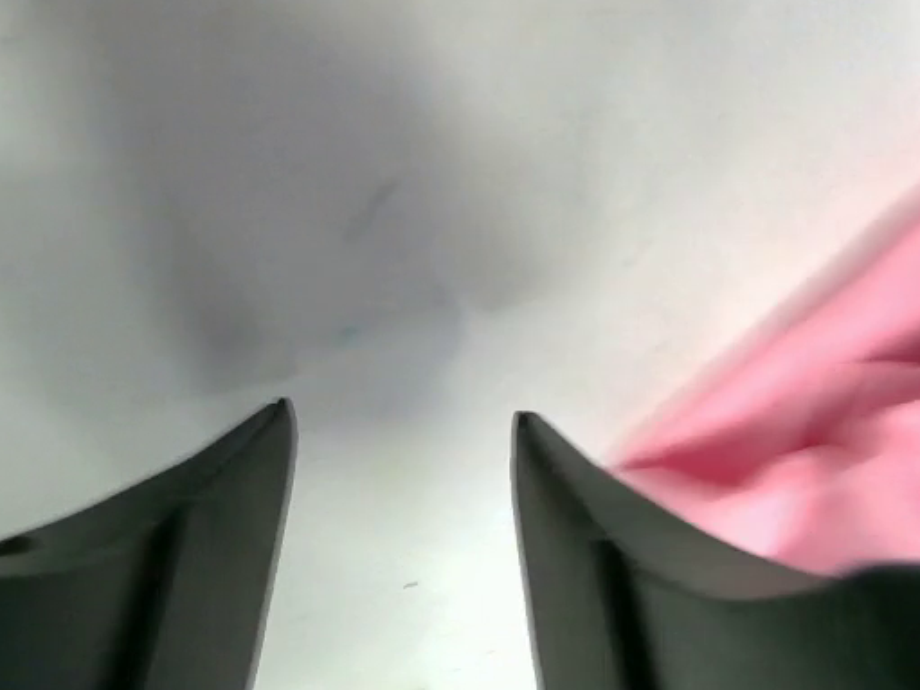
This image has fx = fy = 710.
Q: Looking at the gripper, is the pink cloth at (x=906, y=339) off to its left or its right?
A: right
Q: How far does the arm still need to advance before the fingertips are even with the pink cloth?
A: 3.2 inches
